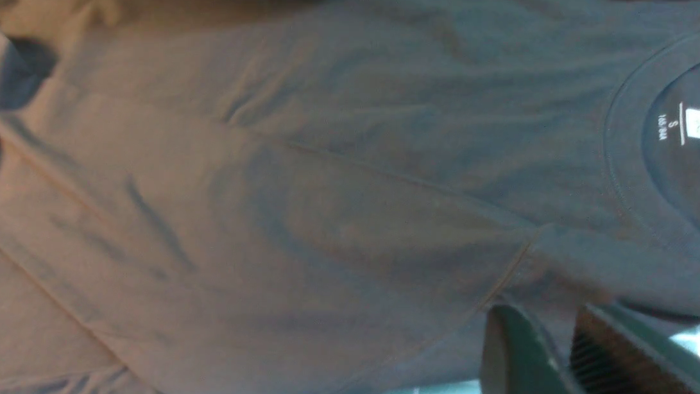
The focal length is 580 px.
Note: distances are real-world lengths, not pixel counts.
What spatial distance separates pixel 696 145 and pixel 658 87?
0.047 metres

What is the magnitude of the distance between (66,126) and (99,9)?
0.119 meters

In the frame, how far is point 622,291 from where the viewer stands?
33.3 centimetres

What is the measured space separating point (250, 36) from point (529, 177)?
0.242 m

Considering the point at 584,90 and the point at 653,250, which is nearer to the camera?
the point at 653,250

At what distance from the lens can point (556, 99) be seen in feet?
1.294

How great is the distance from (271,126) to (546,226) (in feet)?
0.656

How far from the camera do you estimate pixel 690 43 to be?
397 mm

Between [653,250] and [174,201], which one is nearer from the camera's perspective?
[653,250]

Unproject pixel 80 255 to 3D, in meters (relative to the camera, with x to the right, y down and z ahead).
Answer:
(-0.184, 0.040, 0.396)

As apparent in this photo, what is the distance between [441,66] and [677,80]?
0.504 feet

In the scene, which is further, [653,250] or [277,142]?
[277,142]

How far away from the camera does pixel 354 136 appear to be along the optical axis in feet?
1.331

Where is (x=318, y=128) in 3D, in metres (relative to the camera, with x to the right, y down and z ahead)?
(-0.022, -0.049, 0.413)

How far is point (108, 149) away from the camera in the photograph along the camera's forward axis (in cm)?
43.4

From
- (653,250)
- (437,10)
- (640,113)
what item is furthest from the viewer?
(437,10)

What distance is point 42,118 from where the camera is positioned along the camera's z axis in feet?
1.501

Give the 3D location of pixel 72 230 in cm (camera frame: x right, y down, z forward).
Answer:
(-19.5, 2.3, 40.7)

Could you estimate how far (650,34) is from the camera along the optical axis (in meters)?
0.405

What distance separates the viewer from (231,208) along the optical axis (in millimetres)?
395

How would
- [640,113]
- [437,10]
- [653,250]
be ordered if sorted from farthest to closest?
[437,10]
[640,113]
[653,250]

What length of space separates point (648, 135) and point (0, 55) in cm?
50.7

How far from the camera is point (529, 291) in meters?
0.341
